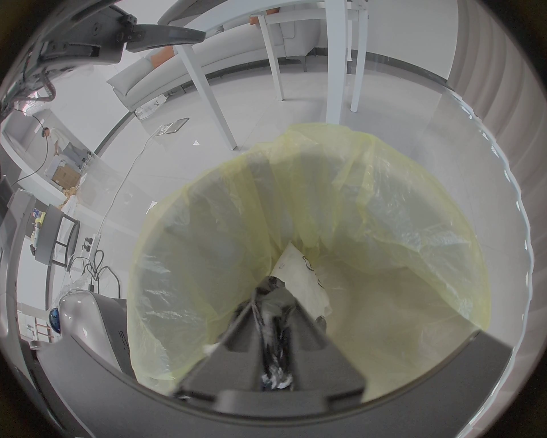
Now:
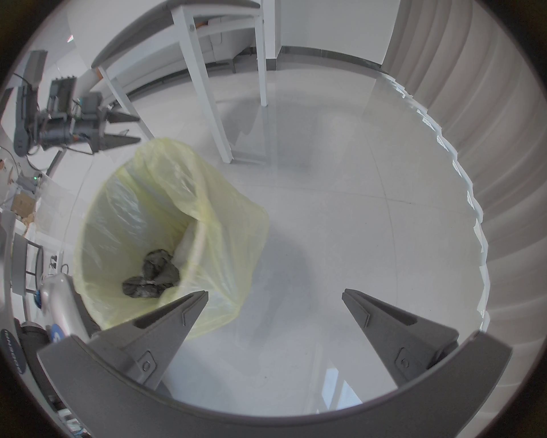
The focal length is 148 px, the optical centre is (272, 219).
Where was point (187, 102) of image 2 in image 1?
[257, 98]
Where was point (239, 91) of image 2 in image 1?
[316, 92]
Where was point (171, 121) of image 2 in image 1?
[240, 116]
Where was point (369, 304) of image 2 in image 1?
on the gripper
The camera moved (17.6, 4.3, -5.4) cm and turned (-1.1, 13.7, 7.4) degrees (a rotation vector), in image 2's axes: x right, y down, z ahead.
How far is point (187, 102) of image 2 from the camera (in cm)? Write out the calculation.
Same point in image 1: (257, 98)
Lens distortion: too large to triangulate
Depth by eye ~ 64.0 cm
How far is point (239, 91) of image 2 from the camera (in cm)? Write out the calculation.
Same point in image 1: (316, 92)
Lens distortion: too large to triangulate
Depth by eye ~ 64.3 cm
